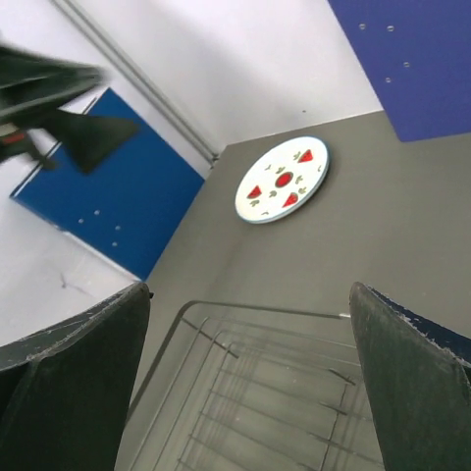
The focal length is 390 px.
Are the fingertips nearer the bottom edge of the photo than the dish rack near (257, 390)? No.
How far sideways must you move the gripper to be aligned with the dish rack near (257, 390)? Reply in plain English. To line the gripper up with the dish rack near (257, 390), it needs to move 0.2 centimeters to the right.
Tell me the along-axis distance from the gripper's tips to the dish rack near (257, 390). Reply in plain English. The axial distance from the jaws to the dish rack near (257, 390) is 9.0 centimeters.
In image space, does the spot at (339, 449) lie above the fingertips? No.
